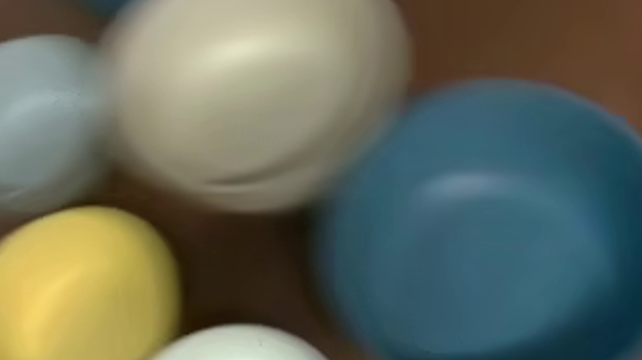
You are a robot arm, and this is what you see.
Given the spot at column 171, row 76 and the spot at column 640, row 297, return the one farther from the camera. the spot at column 171, row 76
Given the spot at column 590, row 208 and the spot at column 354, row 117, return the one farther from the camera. the spot at column 354, row 117
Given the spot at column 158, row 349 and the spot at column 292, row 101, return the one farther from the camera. the spot at column 292, row 101
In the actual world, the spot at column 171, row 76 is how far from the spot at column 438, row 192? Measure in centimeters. about 19 centimeters
